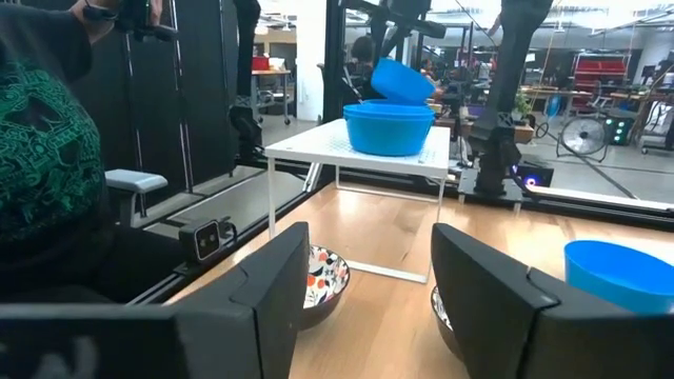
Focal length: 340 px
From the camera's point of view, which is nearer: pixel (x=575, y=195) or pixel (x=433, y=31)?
pixel (x=433, y=31)

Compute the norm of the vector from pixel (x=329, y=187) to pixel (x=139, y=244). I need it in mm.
421

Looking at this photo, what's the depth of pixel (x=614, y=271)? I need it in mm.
462

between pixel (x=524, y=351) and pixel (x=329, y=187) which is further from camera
pixel (x=329, y=187)

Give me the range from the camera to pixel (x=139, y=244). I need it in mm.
519

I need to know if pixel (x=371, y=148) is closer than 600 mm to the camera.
yes

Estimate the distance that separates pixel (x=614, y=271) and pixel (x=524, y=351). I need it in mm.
535

